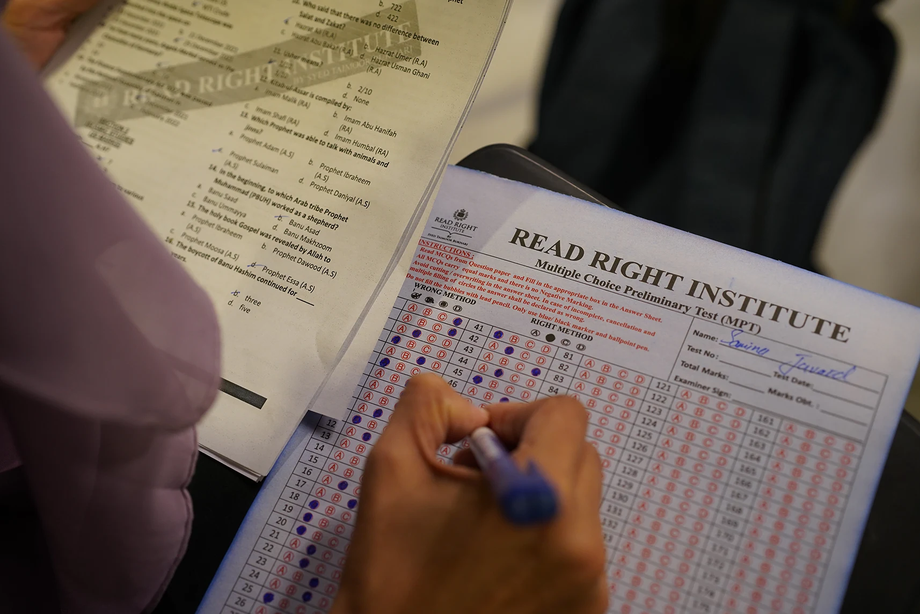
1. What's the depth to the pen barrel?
about 34 cm
